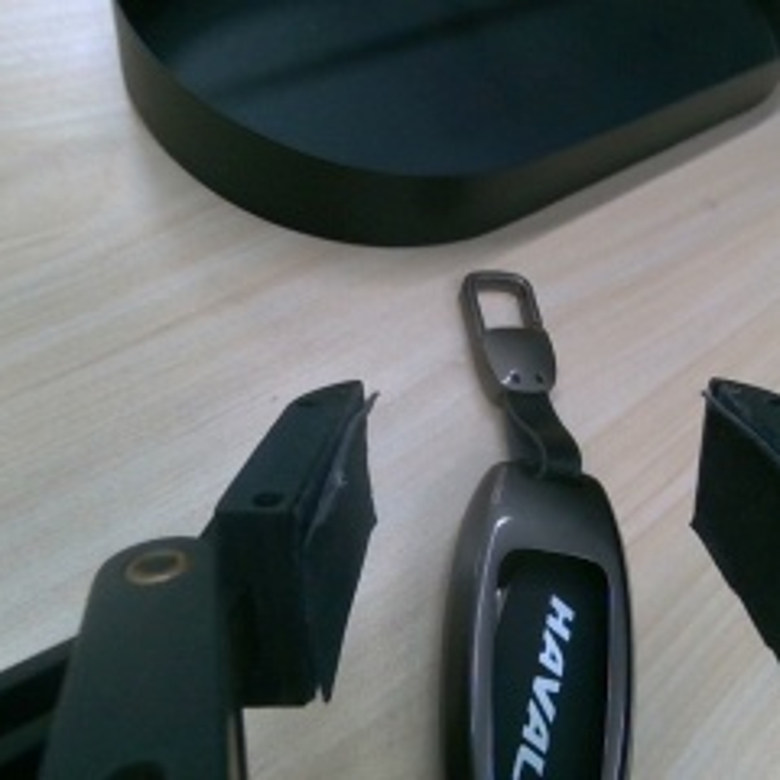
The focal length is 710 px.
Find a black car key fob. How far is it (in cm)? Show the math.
Pixel: (537, 632)
Endpoints: (463, 525), (616, 531)
Size in pixels = √((616 − 463)² + (531 − 525)²) = 153 px
True size ≈ 3.4 cm
Distance from the camera = focal length × true size / size in pixels = 710 × 3.4 / 153 = 15.8 cm
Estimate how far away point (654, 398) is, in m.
0.206
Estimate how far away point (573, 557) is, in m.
0.153
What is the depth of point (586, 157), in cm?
22.0
